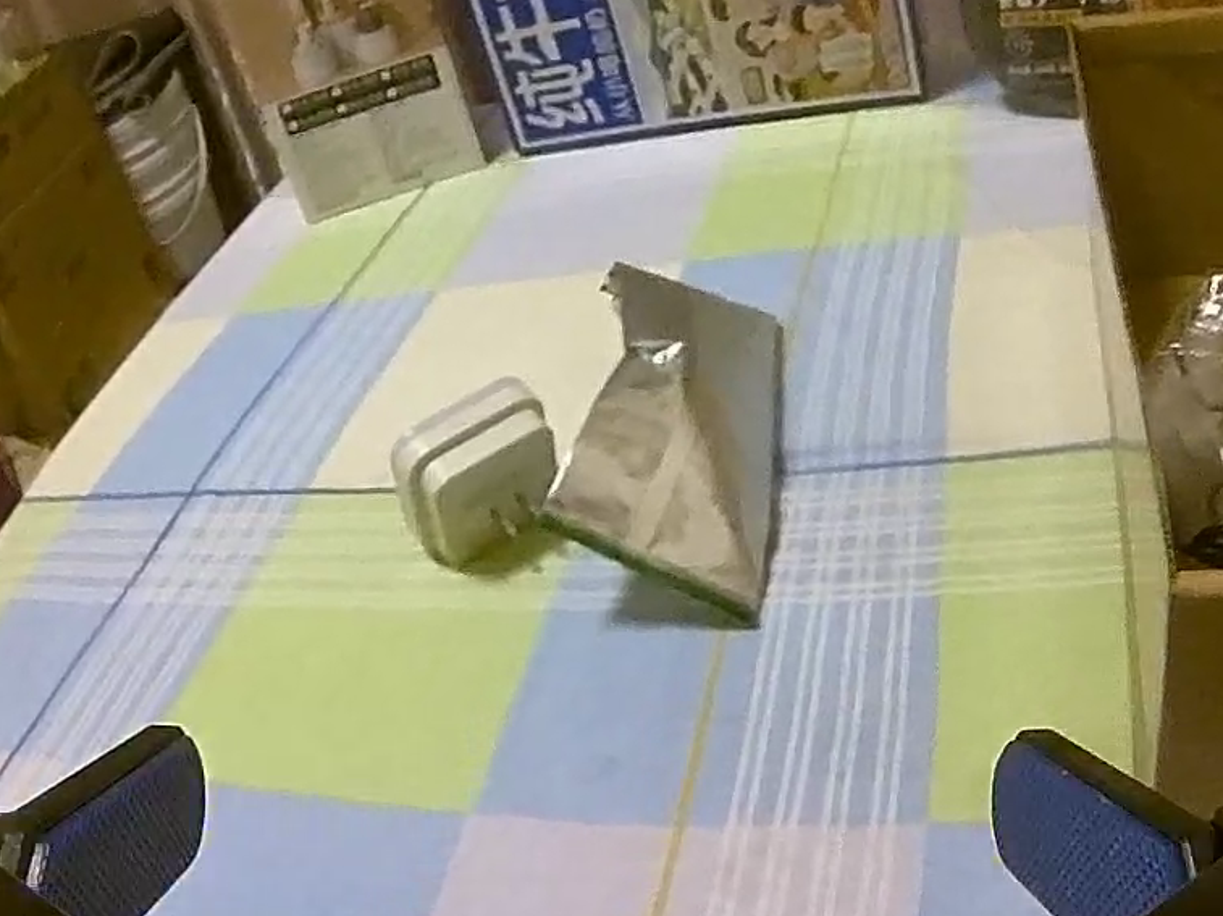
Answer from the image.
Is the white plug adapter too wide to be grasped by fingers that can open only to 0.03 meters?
yes
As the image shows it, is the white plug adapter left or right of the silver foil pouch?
left
